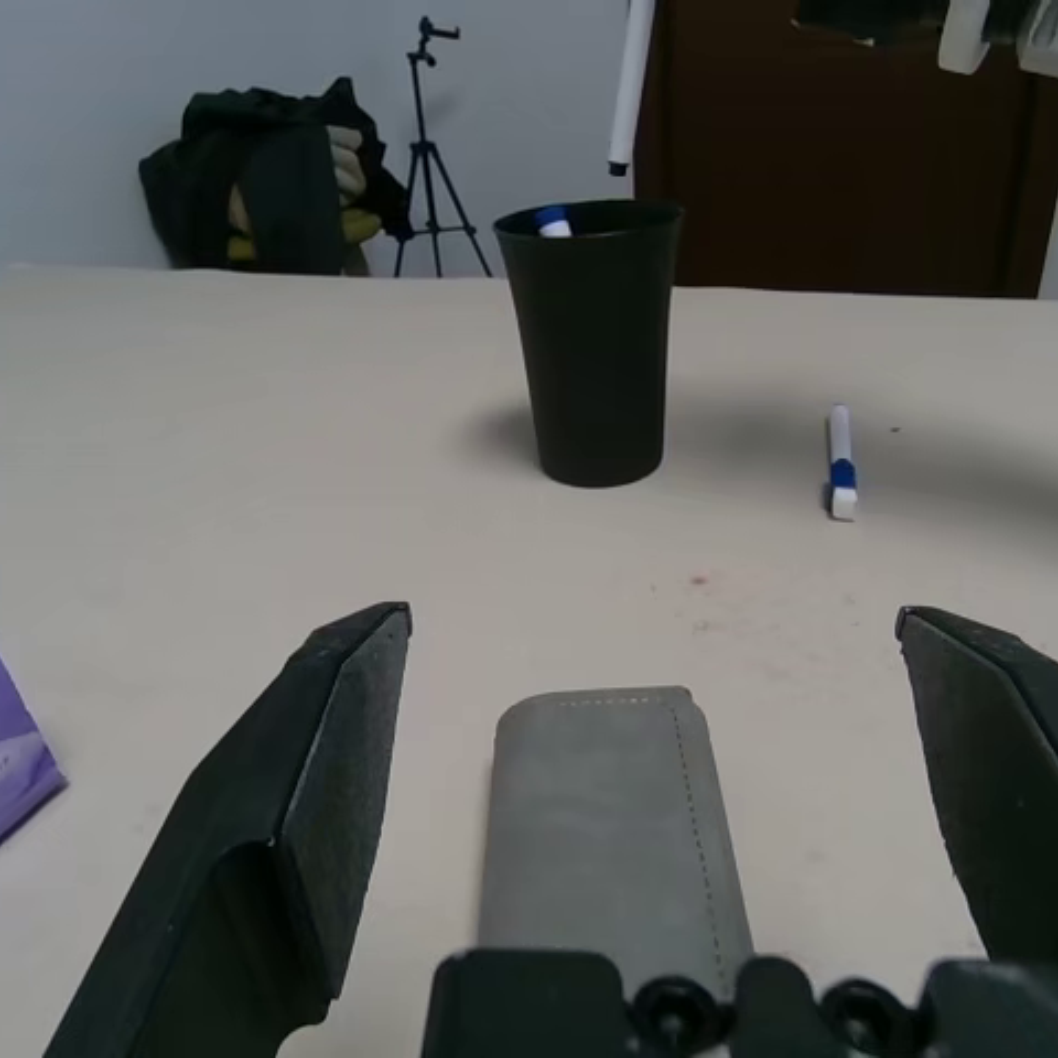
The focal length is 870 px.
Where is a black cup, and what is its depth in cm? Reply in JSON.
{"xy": [594, 292], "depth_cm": 35.2}
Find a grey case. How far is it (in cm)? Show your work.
Position in the image: (607, 860)
Opposite edges: (487, 834), (729, 845)
Span in the image = √((729 - 487)² + (845 - 834)²) = 242 px
Real span ≈ 5.6 cm
Depth = focal length · real span / span in the image = 870 · 5.6 / 242 = 20.1 cm
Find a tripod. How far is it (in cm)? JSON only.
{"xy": [422, 153], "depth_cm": 231.3}
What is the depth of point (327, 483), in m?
0.436
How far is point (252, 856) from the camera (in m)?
0.074
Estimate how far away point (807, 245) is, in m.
2.053
